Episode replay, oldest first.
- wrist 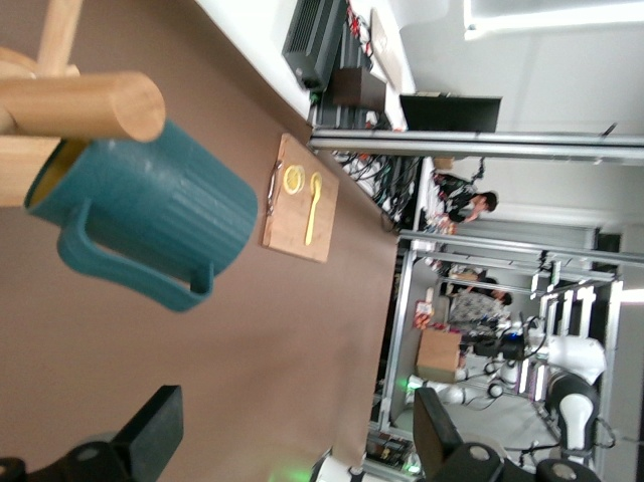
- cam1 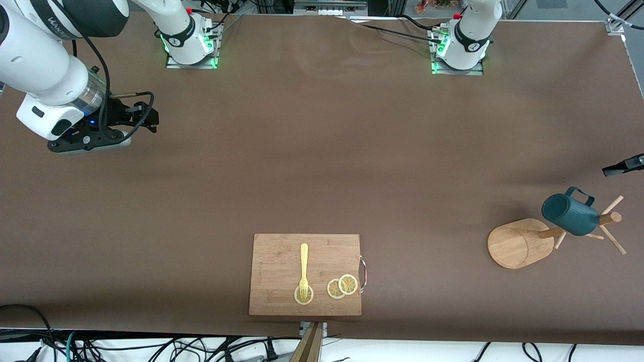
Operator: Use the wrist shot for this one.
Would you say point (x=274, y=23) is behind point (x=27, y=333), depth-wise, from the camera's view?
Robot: yes
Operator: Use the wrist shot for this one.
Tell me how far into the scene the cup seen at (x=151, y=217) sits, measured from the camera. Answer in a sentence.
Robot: The range from the camera to the cup seen at (x=151, y=217) is 192 mm.
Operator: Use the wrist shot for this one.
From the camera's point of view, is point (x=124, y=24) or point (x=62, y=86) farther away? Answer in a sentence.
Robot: Between point (x=124, y=24) and point (x=62, y=86), the one that lies farther from the camera is point (x=124, y=24).
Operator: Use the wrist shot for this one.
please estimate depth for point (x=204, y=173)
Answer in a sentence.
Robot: The distance between the lens and point (x=204, y=173) is 211 mm.
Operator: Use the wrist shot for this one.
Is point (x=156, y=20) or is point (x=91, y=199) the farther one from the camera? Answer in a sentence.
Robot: Comparing how far point (x=156, y=20) and point (x=91, y=199) are from the camera, the farther is point (x=156, y=20).
